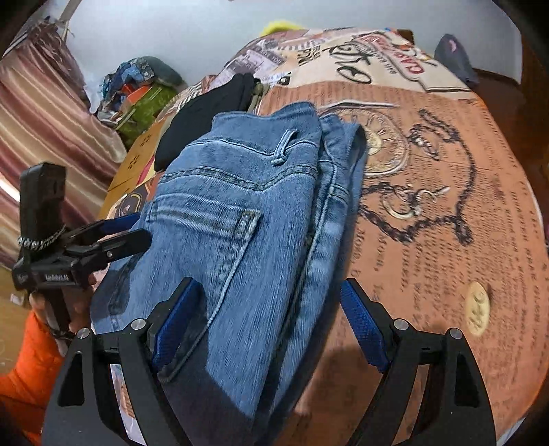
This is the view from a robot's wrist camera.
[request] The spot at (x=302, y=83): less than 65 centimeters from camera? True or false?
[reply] true
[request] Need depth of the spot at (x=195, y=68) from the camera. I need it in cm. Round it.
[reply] 127 centimeters
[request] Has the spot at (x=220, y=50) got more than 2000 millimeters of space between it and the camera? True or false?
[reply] false
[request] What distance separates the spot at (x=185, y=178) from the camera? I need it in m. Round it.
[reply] 0.16 meters
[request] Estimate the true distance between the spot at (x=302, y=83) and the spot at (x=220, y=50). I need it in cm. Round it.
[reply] 142 centimeters
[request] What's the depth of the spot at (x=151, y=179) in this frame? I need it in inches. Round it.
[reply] 16 inches
